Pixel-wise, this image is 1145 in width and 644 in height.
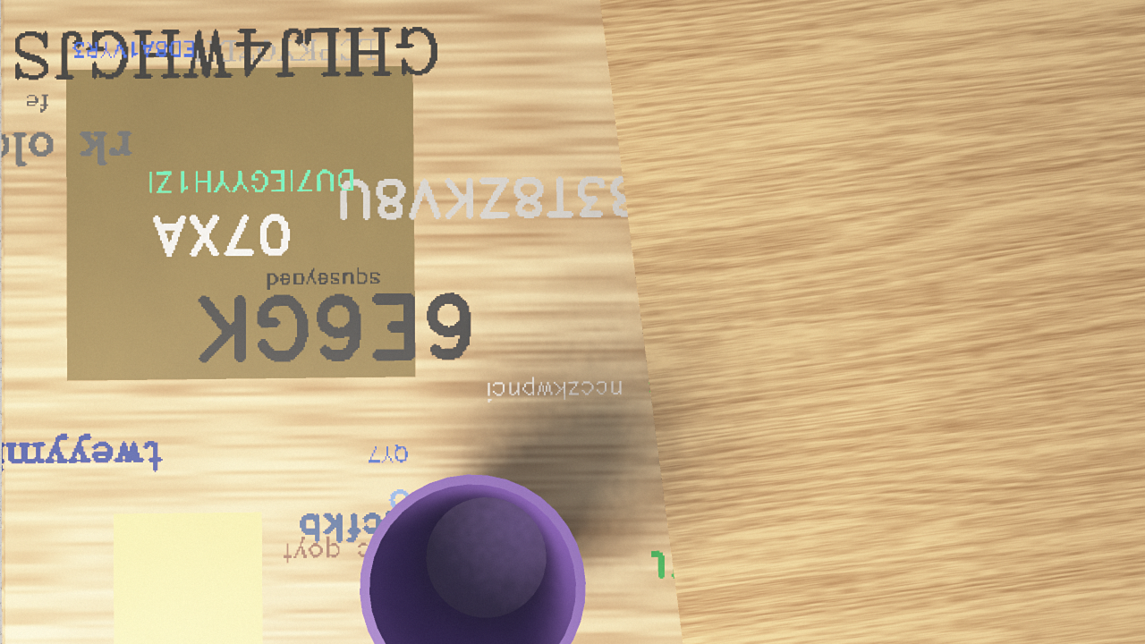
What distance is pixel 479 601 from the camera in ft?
1.811

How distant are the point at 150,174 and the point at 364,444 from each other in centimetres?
12.3

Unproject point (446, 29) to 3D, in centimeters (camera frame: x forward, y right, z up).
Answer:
(56.1, -4.5, 10.5)

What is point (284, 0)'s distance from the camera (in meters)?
0.562

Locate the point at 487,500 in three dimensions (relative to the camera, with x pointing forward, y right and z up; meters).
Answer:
(0.553, -0.030, -0.063)

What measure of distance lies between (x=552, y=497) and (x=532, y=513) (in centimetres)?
3.0

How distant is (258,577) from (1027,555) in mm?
274

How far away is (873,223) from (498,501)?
0.166m

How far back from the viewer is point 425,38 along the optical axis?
56.1 cm

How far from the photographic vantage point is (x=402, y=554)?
515mm

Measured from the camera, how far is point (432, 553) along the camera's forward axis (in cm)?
55.3

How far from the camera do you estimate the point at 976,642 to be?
1.821ft

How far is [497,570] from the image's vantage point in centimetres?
55.2

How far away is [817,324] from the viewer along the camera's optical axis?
0.558 meters

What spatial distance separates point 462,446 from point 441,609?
0.058 metres

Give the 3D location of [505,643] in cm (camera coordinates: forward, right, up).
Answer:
(51.9, -2.2, -10.7)

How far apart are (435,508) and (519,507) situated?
4.1 centimetres

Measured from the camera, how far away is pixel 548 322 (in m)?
0.559
